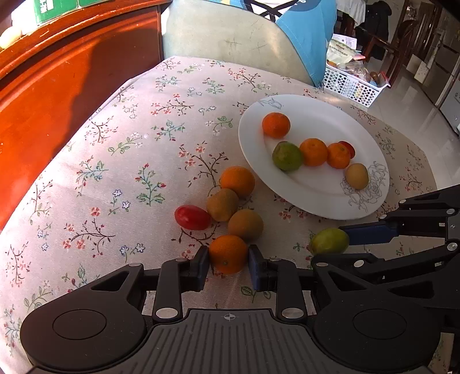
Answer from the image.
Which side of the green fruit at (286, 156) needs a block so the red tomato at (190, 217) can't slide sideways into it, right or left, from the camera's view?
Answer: Left.
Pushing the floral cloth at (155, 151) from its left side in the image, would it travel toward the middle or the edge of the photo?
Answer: The middle.
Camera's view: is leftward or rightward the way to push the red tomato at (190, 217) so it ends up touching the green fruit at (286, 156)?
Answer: Rightward.
